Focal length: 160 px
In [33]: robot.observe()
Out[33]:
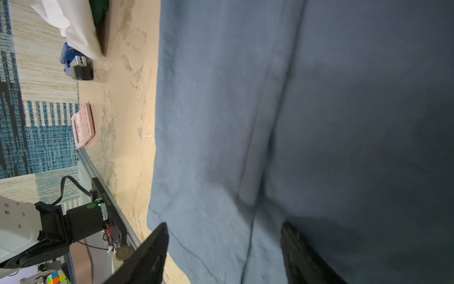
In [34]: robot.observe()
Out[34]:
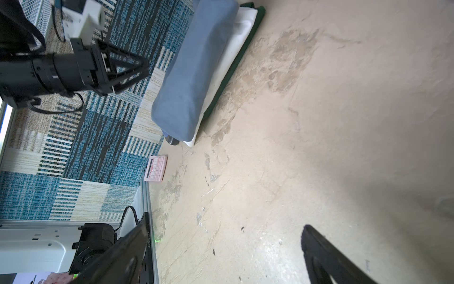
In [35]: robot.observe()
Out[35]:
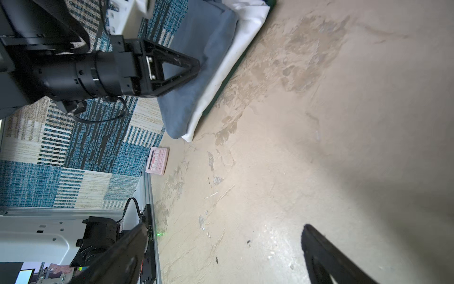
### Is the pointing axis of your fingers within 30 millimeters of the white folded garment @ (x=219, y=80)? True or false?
False

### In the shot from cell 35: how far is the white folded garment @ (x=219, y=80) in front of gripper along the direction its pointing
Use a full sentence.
Depth-wise, along the approach, the white folded garment @ (x=219, y=80) lies in front of the fingers by 225 millimeters.

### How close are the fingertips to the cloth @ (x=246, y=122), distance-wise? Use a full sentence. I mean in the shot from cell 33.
The straight-line distance between the gripper tips and the cloth @ (x=246, y=122) is 63 millimeters.

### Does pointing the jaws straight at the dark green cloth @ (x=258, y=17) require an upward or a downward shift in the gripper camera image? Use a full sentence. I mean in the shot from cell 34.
Seen from the hand camera, aiming at the dark green cloth @ (x=258, y=17) calls for a shift up.

